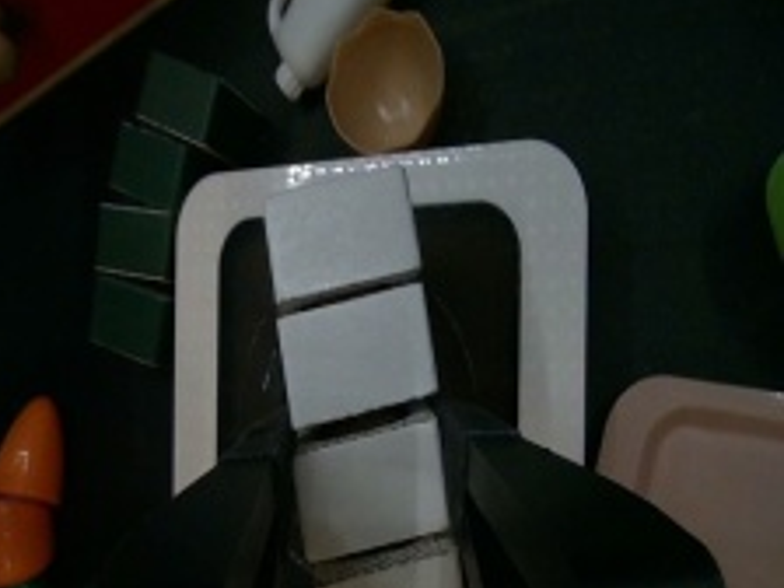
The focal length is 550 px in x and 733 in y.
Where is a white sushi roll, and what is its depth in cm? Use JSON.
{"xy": [355, 372], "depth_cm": 13.1}
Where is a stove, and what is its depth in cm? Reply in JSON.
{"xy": [225, 337], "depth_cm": 23.1}
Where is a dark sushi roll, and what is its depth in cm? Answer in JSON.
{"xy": [141, 215], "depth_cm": 24.5}
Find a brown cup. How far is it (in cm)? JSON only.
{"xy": [386, 75], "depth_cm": 21.9}
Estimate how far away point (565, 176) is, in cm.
18.4
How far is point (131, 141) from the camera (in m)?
0.25
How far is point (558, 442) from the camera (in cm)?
18.3
